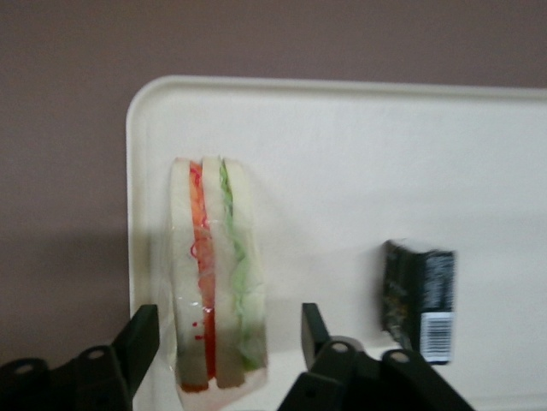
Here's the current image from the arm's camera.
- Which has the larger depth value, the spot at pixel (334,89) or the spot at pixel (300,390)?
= spot at pixel (334,89)
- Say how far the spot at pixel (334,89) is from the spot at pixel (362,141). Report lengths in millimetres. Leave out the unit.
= 46
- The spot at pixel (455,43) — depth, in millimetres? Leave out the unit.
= 265
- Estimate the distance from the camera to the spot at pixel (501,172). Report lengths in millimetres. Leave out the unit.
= 272
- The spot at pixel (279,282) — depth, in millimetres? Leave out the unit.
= 253
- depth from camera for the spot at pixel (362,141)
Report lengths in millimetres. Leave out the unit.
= 258
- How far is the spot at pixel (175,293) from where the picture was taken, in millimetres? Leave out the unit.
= 159
